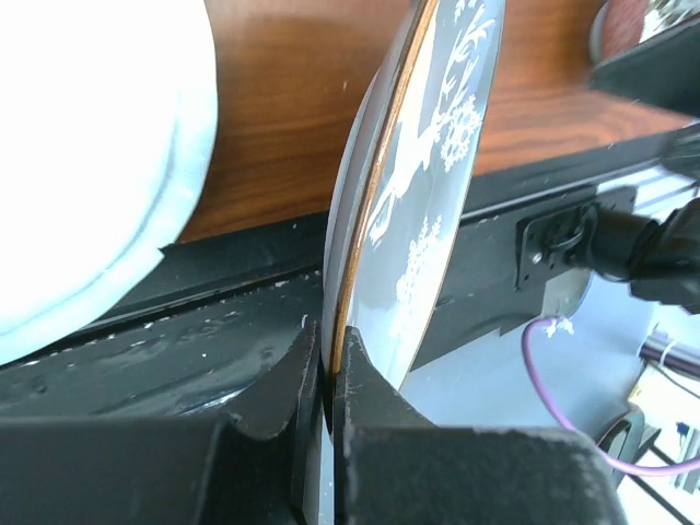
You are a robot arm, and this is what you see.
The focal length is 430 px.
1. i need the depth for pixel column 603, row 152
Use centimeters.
42.6
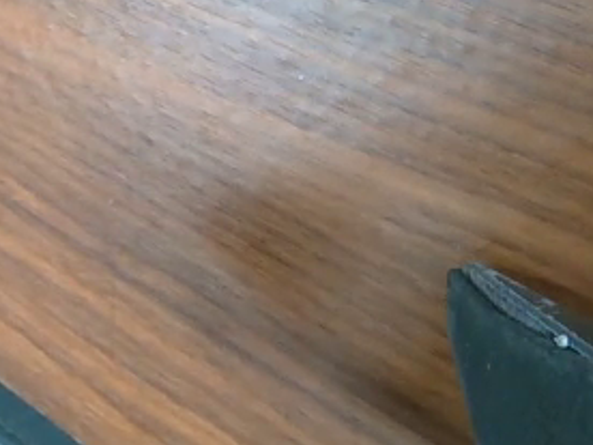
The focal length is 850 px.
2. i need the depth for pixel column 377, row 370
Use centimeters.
17.0
